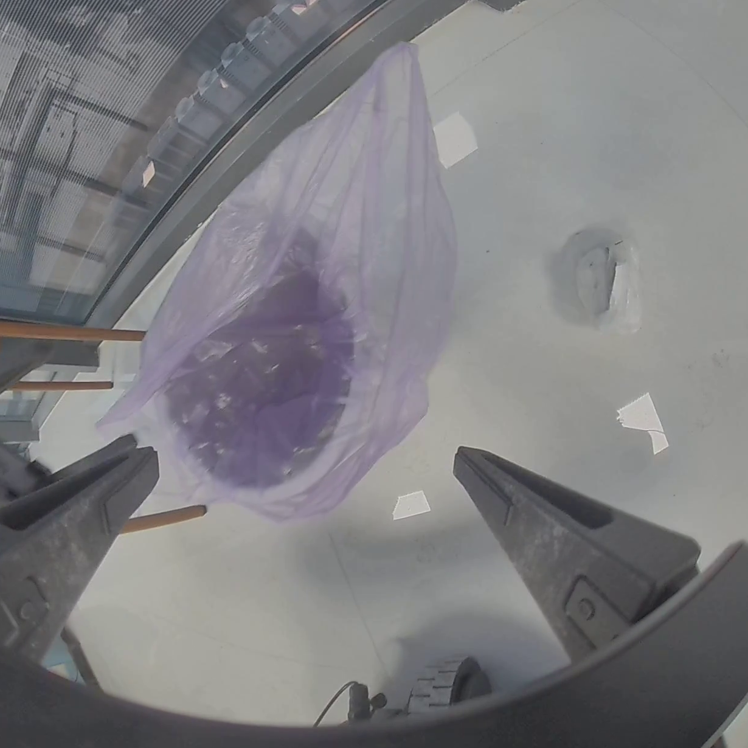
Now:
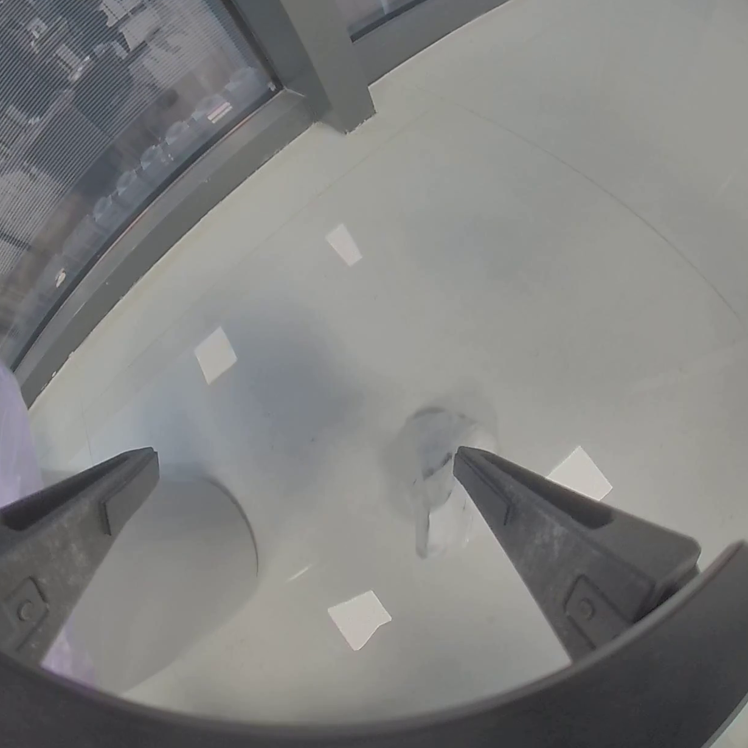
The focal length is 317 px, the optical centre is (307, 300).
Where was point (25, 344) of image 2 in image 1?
[165, 204]
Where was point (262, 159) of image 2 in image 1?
[420, 27]
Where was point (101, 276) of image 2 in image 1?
[258, 129]
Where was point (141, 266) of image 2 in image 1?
[298, 120]
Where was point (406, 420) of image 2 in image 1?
[569, 238]
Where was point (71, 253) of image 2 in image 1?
[223, 110]
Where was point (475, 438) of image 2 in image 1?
[626, 251]
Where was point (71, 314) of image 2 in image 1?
[223, 166]
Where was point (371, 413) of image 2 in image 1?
[540, 231]
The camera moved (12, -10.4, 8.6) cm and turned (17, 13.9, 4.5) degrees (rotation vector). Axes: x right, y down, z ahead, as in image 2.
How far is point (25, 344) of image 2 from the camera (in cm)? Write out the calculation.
Same point in image 1: (165, 204)
Lens distortion: too large to triangulate
Depth ≈ 58.8 cm
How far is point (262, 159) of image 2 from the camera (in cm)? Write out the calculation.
Same point in image 1: (420, 27)
Lens distortion: too large to triangulate
Depth ≈ 51.3 cm
